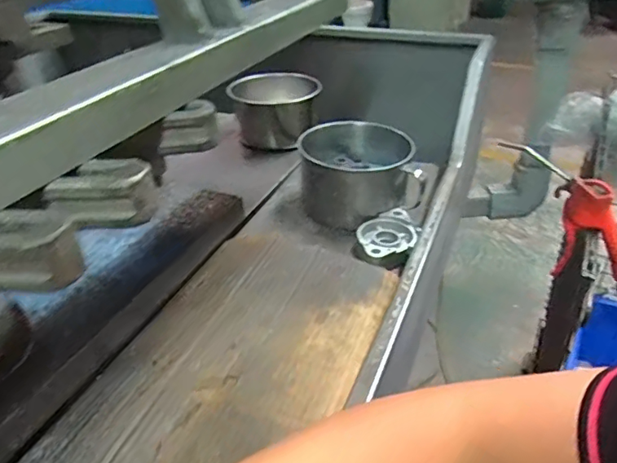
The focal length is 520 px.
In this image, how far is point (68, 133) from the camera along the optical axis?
27.6cm

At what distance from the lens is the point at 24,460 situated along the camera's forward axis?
0.37 m

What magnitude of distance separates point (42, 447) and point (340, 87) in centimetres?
85.8

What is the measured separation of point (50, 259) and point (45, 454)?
209 millimetres

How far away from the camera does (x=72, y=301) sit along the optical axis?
44.9cm

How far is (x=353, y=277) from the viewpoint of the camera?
20.14 inches

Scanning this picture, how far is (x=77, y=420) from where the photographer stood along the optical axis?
15.44 inches

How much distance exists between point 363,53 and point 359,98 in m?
0.10

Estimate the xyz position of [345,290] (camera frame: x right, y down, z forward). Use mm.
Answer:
(36, 56, 497)

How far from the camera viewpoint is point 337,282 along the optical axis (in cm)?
50.3

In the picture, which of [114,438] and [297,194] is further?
[297,194]

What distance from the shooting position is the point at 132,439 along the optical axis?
0.37 m

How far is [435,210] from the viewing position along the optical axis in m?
0.60

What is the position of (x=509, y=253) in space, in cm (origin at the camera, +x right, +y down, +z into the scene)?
(80.5, 8.9, 205.4)

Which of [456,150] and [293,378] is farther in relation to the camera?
[456,150]

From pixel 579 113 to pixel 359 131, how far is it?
0.57 meters

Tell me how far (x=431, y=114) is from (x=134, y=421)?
823 mm

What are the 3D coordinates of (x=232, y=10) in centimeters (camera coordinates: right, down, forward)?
(-5.9, -17.4, 41.3)

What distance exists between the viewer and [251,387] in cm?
40.7

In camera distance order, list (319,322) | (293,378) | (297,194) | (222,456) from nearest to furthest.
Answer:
(222,456) < (293,378) < (319,322) < (297,194)

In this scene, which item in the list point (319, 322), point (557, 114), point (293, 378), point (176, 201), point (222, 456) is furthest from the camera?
point (557, 114)

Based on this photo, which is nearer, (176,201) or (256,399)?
(256,399)

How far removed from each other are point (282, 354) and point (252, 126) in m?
0.49
